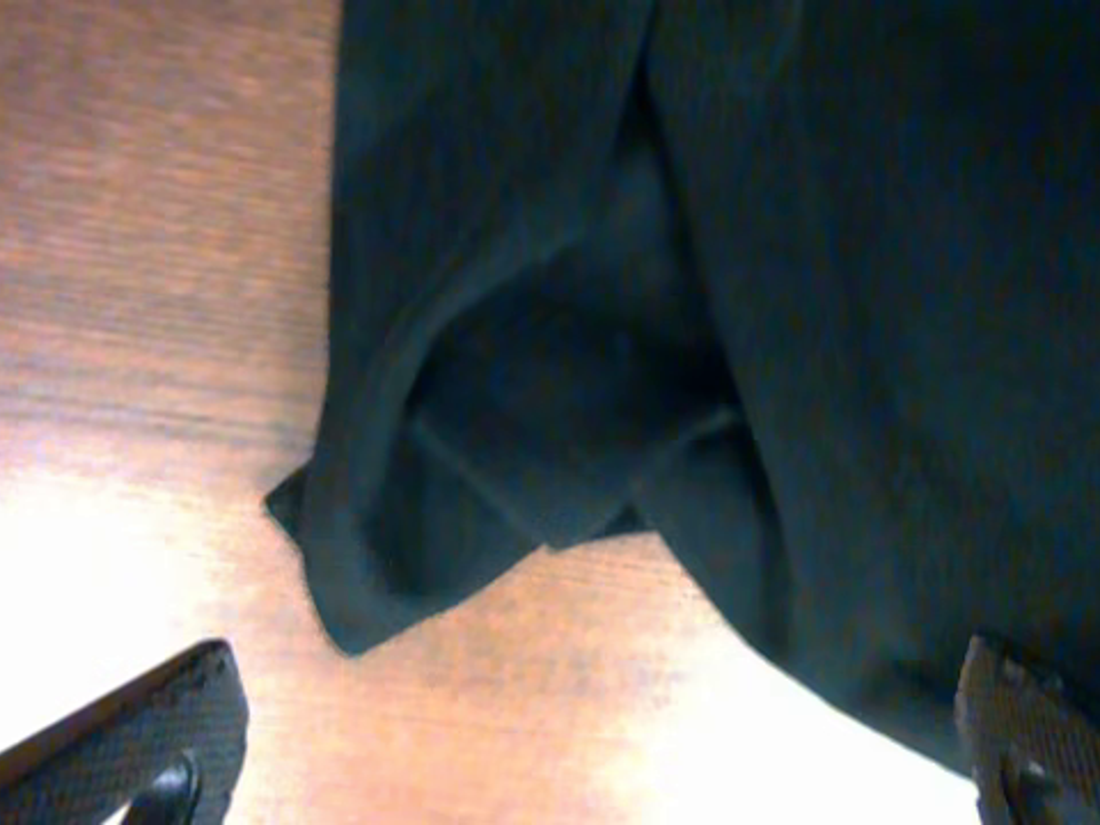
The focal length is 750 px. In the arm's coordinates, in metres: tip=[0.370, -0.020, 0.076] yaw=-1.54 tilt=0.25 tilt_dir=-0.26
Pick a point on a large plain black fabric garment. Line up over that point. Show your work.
Large plain black fabric garment: pixel (830, 285)
Where the gripper would land: (577, 486)
Error right in the picture ≈ 0.058 m
Error up in the picture ≈ 0.046 m
Picture right, in the arm's axes = (cos(yaw), sin(yaw)) = (cos(-1.54), sin(-1.54)) = (0.031, -1.000)
Picture up, in the arm's axes = (-sin(yaw), cos(yaw)) = (1.000, 0.031)
Move = error right × picture right + error up × picture up = 0.058 × (0.031, -1.000) + 0.046 × (1.000, 0.031) = (0.048, -0.057) m
Goal = tip + move = (0.370, -0.020) + (0.048, -0.057) = (0.418, -0.077) m
Distance to move = √(0.048² + (-0.057)²) = 0.075 m
Already lined up (within 0.02 m)? 0.075 ≥ 0.02, so no
